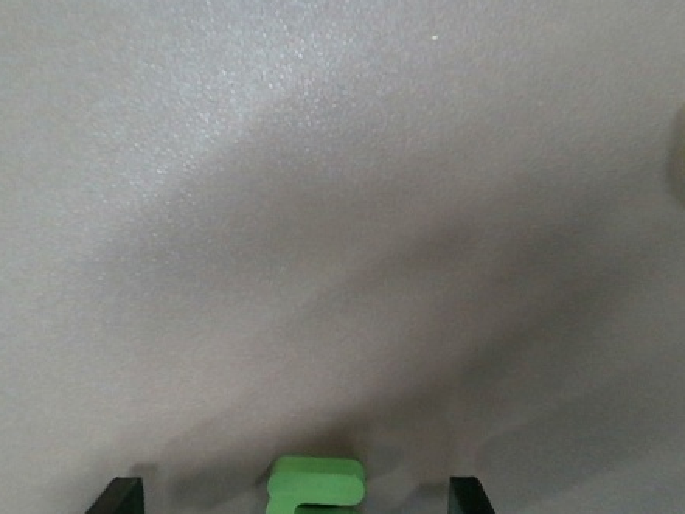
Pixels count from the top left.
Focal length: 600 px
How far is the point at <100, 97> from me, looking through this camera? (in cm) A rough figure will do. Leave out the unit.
14
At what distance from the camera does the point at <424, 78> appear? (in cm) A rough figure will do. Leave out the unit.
14
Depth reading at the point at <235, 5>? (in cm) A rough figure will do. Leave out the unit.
13
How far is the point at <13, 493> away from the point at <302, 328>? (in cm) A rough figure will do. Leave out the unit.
9
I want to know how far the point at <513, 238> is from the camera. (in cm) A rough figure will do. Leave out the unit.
14
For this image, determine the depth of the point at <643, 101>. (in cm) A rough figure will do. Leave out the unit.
14
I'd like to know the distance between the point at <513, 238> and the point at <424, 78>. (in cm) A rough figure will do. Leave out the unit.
4
